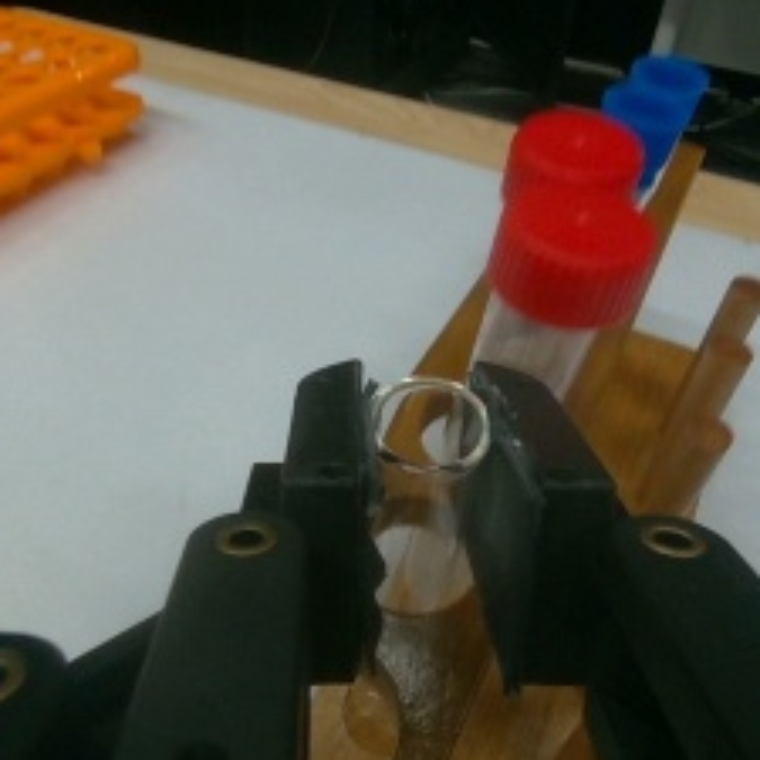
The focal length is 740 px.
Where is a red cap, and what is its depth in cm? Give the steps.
Position in the image: (575, 241)
Endpoints: (499, 236), (642, 277)
Size in the image = sqrt((642 - 499)^2 + (277 - 236)^2) = 149 px
Actual size ≈ 1.9 cm
Distance = focal length * actual size / size in the image = 740 * 1.9 / 149 = 9.4 cm
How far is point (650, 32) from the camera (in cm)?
185.5
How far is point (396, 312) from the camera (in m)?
0.293
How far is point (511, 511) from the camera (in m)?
0.081
